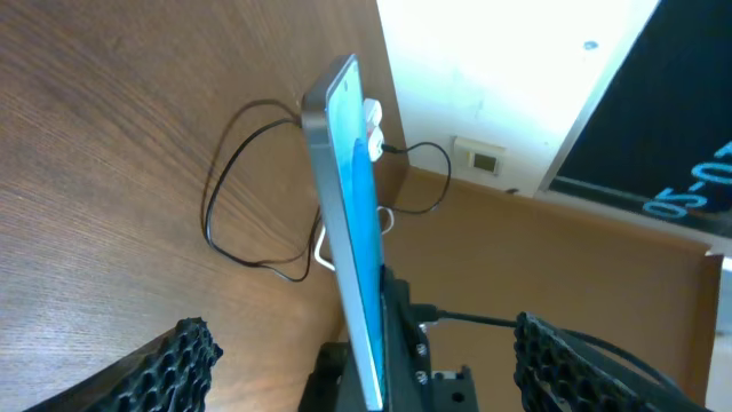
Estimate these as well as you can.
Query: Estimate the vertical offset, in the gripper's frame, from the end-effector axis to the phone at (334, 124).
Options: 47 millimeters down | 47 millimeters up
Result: 47 millimeters up
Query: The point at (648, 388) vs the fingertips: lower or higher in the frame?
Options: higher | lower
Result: lower
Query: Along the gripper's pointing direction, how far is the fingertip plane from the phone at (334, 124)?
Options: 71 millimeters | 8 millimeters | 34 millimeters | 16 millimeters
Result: 34 millimeters
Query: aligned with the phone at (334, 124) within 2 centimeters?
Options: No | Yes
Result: No
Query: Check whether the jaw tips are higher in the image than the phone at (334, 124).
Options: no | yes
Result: no
